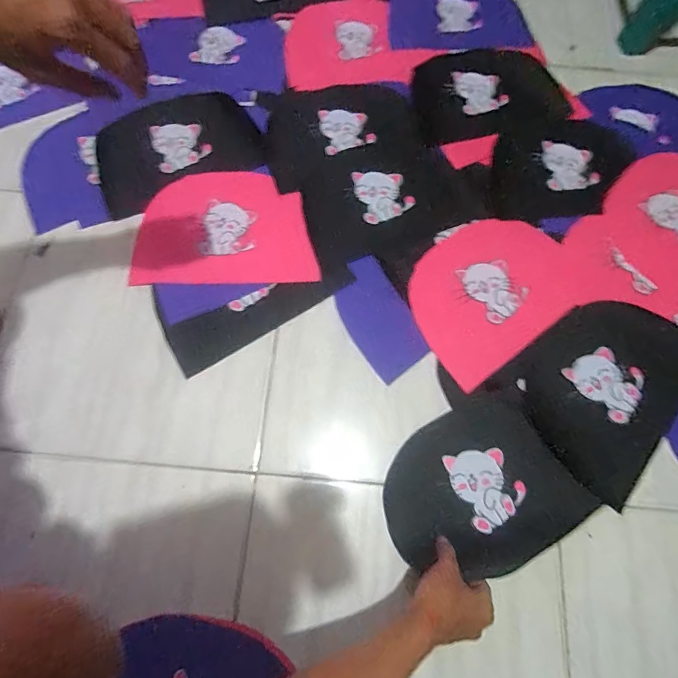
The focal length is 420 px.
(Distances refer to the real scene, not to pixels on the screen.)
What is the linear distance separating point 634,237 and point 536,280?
19.5 centimetres

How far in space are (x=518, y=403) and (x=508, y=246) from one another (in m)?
0.254

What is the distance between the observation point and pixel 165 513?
0.536 meters

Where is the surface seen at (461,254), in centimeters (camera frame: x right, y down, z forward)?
(19.5, -13.4, 66.8)

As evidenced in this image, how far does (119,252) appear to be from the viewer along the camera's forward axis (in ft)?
2.125

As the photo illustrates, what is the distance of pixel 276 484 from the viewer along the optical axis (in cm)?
55.0

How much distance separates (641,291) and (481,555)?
47.7 cm

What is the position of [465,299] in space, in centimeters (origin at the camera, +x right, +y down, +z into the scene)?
(19.6, -6.1, 64.9)

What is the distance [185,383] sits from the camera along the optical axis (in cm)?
59.2

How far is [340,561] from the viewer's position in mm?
524

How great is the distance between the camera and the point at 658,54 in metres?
0.838

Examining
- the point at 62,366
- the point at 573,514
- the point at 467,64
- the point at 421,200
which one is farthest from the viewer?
the point at 467,64

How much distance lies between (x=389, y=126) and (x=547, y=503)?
660 millimetres

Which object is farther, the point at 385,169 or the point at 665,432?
the point at 385,169

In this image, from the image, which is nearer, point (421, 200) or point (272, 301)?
point (272, 301)

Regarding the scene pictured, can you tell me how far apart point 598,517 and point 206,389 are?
0.556 meters

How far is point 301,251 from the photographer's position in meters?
0.666

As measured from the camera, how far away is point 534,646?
0.497 meters

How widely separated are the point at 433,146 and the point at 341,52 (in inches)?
10.95

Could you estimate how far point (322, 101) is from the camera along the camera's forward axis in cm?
76.7

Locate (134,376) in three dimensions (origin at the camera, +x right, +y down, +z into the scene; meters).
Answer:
(-0.292, 0.053, 0.597)

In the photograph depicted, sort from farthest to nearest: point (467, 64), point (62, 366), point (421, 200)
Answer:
point (467, 64) → point (421, 200) → point (62, 366)

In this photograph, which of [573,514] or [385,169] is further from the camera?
[385,169]
